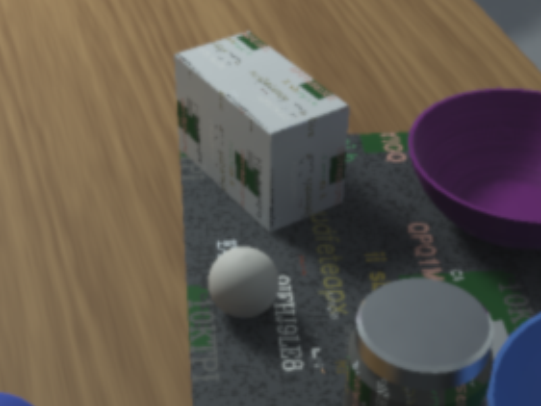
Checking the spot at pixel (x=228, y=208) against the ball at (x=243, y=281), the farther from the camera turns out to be the spot at pixel (x=228, y=208).
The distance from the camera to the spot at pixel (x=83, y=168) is 780 mm.
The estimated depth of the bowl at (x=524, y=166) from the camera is 771 mm.
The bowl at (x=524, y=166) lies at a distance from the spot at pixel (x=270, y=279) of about 239 mm.
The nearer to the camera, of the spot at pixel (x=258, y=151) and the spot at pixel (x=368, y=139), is the spot at pixel (x=258, y=151).
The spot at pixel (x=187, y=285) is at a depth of 677 mm.
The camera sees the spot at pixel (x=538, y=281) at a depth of 684 mm.
